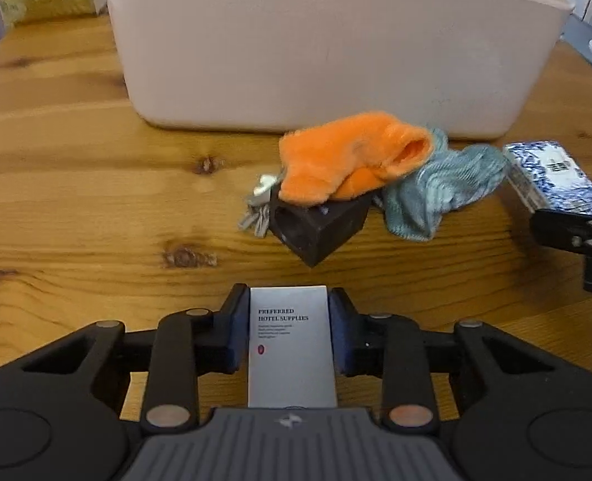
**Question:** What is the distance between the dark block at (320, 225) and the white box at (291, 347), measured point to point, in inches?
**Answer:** About 2 inches

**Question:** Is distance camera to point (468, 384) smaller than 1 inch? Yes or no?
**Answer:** No

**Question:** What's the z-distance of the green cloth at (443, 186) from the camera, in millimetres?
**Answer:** About 184 millimetres

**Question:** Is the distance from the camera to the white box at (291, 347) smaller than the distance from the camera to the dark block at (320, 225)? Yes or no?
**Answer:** Yes

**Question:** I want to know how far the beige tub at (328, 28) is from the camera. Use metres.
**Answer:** About 0.19 metres

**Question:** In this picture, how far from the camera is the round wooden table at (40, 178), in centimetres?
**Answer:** About 22 centimetres

